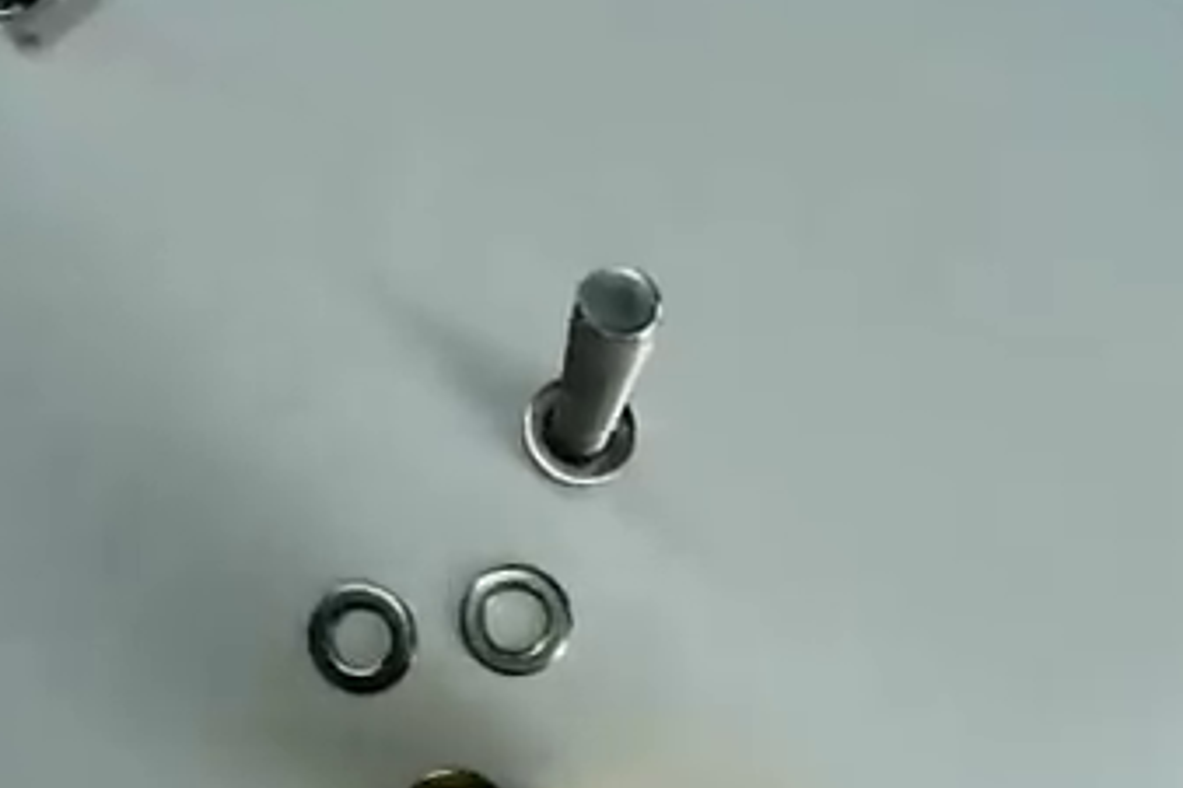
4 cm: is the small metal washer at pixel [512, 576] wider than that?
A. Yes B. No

B.

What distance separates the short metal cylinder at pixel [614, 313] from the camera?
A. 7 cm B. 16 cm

A.

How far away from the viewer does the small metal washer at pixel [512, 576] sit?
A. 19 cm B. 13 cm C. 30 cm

B.

